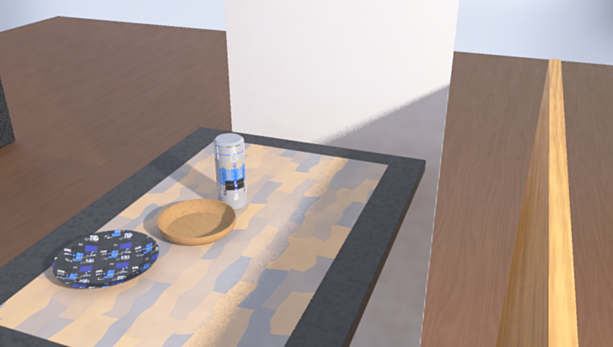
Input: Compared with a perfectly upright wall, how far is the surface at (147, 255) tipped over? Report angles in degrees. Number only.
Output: 67
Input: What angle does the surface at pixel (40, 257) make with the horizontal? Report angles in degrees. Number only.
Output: 0
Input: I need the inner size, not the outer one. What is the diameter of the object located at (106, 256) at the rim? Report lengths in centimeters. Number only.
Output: 15
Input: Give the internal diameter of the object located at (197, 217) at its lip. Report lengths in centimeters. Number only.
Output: 13
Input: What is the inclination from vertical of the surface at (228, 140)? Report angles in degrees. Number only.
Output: 88
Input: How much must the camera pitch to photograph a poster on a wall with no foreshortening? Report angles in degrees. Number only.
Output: 26
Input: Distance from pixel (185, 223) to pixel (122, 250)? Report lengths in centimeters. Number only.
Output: 12
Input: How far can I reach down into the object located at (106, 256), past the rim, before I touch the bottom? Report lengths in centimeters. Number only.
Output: 1
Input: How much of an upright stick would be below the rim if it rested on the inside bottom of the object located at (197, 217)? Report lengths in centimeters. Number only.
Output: 2
